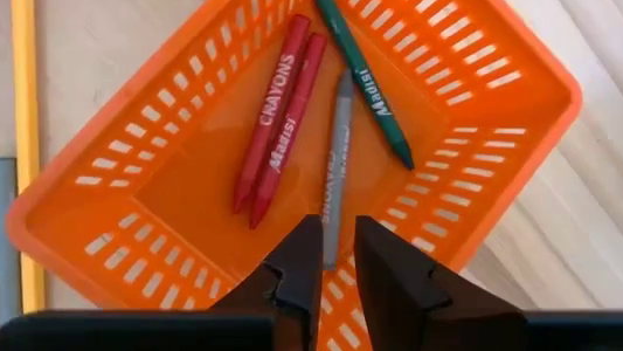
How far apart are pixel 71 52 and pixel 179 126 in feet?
0.181

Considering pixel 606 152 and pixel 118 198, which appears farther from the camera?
pixel 606 152

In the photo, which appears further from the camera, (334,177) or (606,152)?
(606,152)

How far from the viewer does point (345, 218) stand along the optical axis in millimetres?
176

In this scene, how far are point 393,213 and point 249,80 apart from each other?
0.087 meters

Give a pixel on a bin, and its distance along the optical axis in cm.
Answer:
(496, 128), 16.0 cm

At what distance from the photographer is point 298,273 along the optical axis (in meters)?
0.072

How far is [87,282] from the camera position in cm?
10.4

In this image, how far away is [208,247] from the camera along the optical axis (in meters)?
0.164

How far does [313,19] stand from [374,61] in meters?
0.034

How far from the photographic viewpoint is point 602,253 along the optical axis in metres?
0.209

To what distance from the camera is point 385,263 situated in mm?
79

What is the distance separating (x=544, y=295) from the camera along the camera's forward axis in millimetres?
202

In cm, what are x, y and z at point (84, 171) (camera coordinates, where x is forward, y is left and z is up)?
(11.1, 6.7, 0.1)

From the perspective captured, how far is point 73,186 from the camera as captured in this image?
0.365 ft

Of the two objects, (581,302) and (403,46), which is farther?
(581,302)

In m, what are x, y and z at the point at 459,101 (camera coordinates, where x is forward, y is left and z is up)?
(0.170, -0.066, 0.033)

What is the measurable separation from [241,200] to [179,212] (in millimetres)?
27
